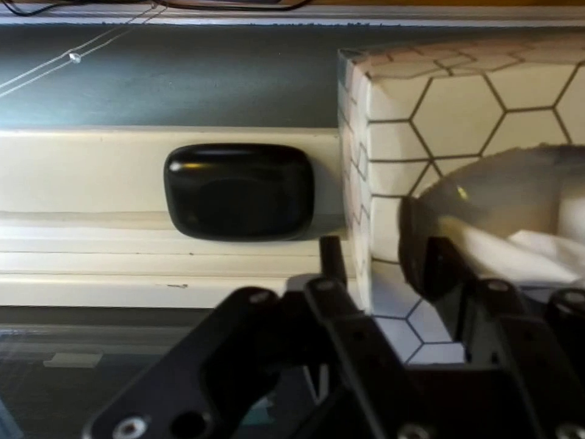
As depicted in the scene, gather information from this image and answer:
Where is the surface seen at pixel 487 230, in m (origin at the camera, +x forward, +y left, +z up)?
(0.152, -0.066, -0.004)

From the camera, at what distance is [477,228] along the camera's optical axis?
15.1cm

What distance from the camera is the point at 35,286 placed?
25.7 centimetres

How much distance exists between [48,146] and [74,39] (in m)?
0.572

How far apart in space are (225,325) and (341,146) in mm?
172

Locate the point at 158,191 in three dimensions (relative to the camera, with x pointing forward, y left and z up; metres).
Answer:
(0.289, 0.086, 0.018)

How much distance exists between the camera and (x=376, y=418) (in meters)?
0.071

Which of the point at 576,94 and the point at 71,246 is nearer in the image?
the point at 576,94

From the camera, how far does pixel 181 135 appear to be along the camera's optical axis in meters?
0.271

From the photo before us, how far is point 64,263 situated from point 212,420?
0.233 metres

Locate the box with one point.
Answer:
(541, 116)

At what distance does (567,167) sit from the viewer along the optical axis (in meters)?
0.142

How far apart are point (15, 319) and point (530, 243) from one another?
0.909 feet

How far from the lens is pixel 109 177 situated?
28.5 cm

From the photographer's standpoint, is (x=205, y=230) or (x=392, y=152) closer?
(x=392, y=152)

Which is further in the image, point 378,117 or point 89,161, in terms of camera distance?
point 89,161

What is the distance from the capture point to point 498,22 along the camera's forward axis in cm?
94.6

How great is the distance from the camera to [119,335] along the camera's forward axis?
272 millimetres
